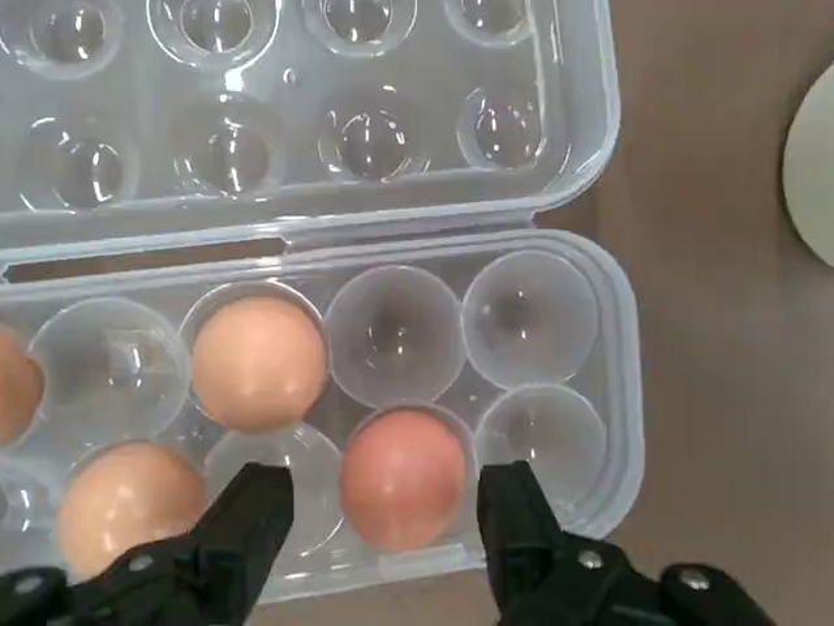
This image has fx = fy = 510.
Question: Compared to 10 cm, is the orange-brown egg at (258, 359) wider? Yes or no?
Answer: No.

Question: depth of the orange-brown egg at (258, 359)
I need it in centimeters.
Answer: 14.7 cm.

